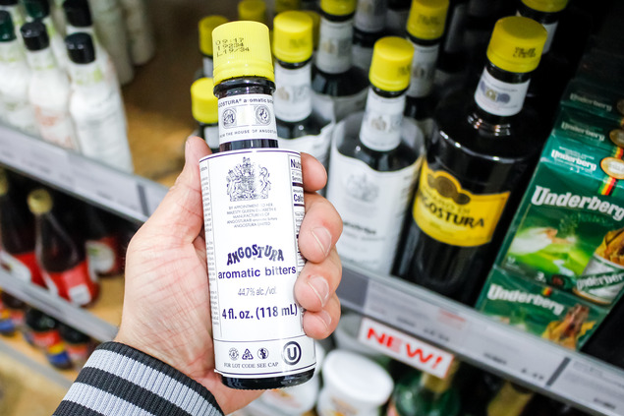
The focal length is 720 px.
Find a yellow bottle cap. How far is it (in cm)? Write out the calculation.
Location: (242, 51)
Opposite edges: (213, 53), (270, 49)
Size in pixels = sqrt((270 - 213)^2 + (53 - 49)^2) = 57 px
Physical size: about 2.3 cm
Depth = focal length * physical size / size in pixels = 720 * 2.3 / 57 = 29.1 cm
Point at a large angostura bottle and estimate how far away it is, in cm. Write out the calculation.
Location: (253, 222)
Opposite edges: (241, 22), (264, 387)
Size in pixels = sqrt((264 - 241)^2 + (387 - 22)^2) = 366 px
Physical size: about 14.9 cm
Depth = focal length * physical size / size in pixels = 720 * 14.9 / 366 = 29.3 cm
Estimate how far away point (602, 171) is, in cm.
29.6
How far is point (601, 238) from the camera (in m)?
0.31
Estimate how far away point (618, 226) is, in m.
0.30
